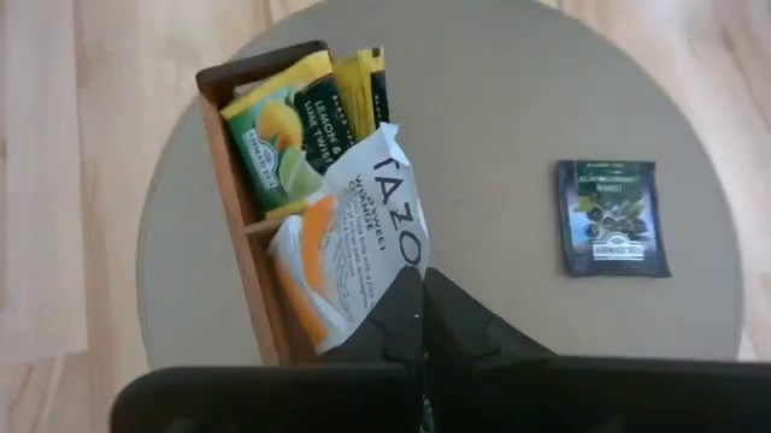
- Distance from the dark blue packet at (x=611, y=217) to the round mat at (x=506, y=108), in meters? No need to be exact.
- Straight line: 0.10 meters.
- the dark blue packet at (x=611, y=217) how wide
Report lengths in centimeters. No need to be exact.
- 7 centimeters, roughly.
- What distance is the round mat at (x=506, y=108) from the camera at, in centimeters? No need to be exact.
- Roughly 26 centimeters from the viewpoint.
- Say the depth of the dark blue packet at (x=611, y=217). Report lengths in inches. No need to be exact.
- It's about 10 inches away.
